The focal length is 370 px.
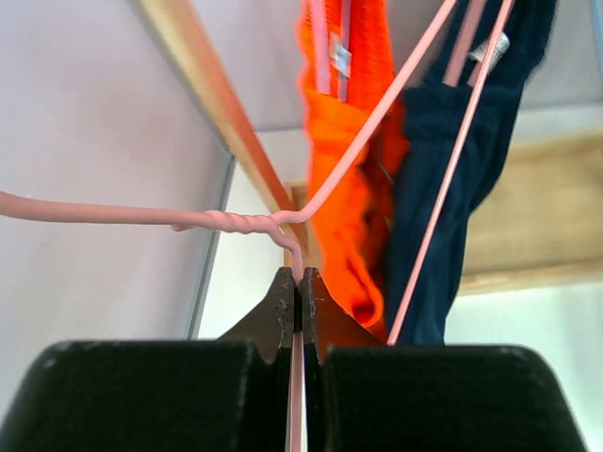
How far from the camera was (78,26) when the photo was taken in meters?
0.46

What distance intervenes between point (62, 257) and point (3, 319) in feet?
0.30

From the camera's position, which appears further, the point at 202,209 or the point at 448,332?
the point at 202,209

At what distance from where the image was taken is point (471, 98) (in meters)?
0.30

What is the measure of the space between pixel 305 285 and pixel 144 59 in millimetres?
607

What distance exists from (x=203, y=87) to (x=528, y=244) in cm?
52.5

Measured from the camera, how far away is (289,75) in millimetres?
688

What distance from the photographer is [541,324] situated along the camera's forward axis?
0.50 m

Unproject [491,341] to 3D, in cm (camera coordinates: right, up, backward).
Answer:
(26.3, -16.0, -51.1)

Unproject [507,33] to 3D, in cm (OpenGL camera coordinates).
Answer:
(17.8, 17.0, -31.8)

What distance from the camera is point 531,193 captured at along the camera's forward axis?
23.84 inches

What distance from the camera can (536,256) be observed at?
555 millimetres

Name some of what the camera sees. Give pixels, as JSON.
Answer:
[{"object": "pink hanger", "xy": [226, 220]}]

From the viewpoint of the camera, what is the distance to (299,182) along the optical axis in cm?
68.5

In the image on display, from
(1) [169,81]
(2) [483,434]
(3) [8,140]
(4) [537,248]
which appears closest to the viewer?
(2) [483,434]

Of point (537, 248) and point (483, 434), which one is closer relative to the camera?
point (483, 434)

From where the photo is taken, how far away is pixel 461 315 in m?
0.53

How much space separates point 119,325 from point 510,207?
63.9 centimetres
